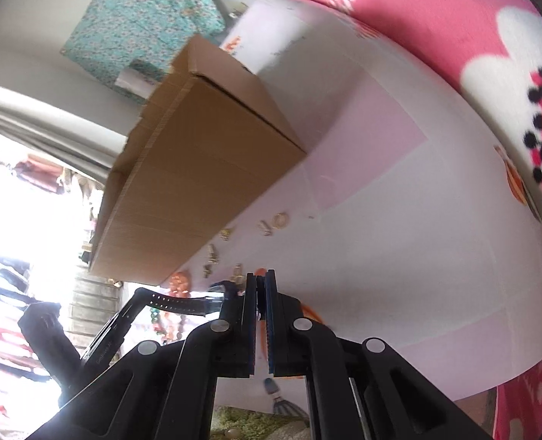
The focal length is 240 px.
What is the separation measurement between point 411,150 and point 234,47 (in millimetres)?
498

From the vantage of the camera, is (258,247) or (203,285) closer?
(258,247)

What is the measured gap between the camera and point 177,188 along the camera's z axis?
0.176m

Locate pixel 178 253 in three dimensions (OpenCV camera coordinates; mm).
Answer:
(-109, 40, 259)

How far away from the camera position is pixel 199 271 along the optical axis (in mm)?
254

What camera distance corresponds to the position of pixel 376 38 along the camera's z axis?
0.513 ft

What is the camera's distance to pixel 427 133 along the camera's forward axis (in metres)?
0.118

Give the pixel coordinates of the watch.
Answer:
(181,301)

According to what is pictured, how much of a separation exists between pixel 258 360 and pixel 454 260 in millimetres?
158

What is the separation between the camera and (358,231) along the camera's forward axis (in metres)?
0.143

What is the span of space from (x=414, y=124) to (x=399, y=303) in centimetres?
11.3

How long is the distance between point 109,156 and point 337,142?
1.972 m

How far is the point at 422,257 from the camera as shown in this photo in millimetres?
110

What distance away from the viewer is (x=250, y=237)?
0.700ft

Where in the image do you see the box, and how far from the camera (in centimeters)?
(200,162), 16.3 centimeters

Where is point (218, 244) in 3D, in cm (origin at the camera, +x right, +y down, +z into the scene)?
(-5.5, 2.5, 24.2)

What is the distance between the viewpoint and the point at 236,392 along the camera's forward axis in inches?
6.62

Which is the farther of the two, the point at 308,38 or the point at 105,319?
the point at 105,319

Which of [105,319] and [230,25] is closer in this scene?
[230,25]
